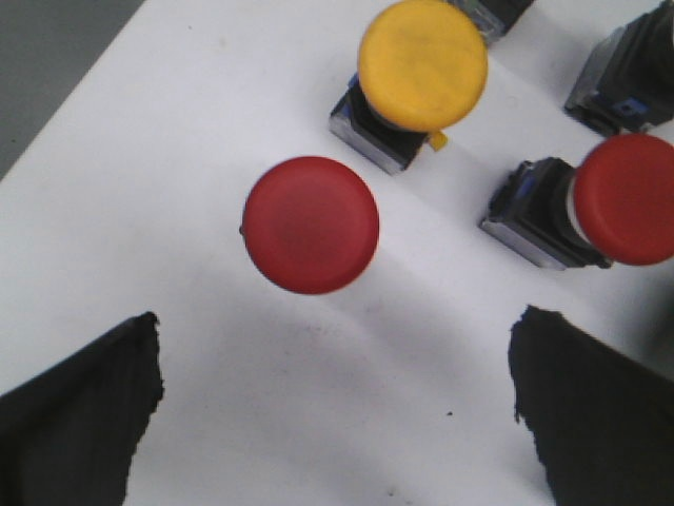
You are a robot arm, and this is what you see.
closer one? point [232, 254] / point [377, 27]
Reply in plain English.

The nearer to the camera, of point [232, 254] and point [377, 27], is point [377, 27].

closer one? point [106, 355] / point [563, 146]
Reply in plain English.

The nearer to the camera, of point [106, 355] and point [563, 146], is point [106, 355].

How far from point [336, 85] is point [106, 355] (cm)? Reply in plain English.

The vector from point [106, 355] to point [336, 85] has a length of 16.4 cm.

